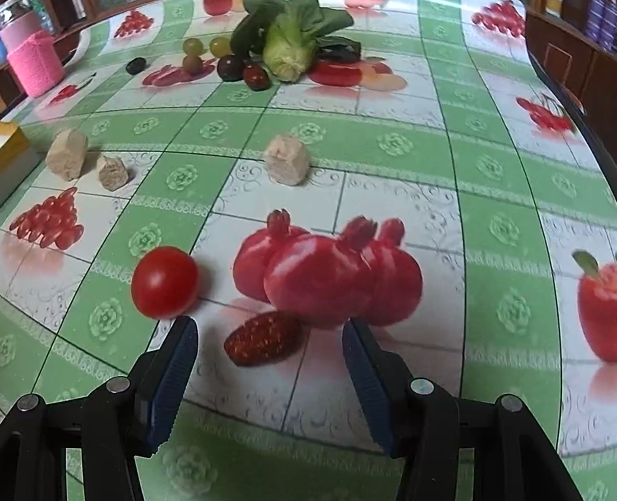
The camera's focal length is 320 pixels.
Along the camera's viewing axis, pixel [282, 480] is 9.7 cm out.
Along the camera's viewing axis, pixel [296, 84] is 24.7 cm out.
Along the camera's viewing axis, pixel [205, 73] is 27.6 cm out.
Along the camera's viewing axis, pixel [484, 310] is 13.1 cm out.
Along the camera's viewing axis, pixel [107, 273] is 14.8 cm out.
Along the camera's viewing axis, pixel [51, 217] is 17.4 cm out.
